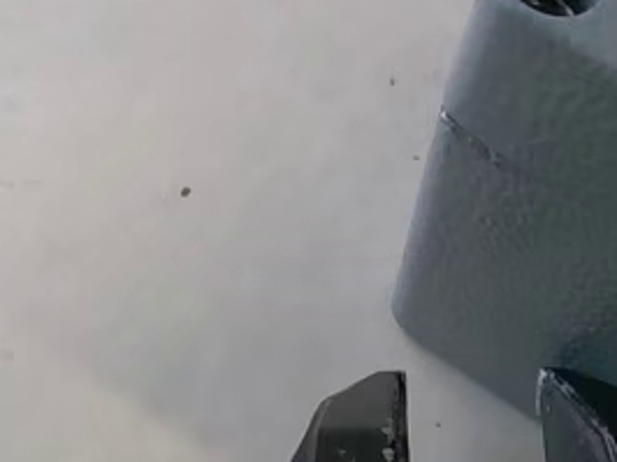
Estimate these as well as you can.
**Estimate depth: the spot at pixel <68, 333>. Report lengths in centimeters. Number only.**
11.4

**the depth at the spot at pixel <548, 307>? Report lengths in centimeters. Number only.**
8.8

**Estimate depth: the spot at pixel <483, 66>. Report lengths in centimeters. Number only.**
7.2

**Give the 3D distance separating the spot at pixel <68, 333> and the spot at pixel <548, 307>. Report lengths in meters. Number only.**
0.059

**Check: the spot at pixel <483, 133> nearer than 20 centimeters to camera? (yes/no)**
yes

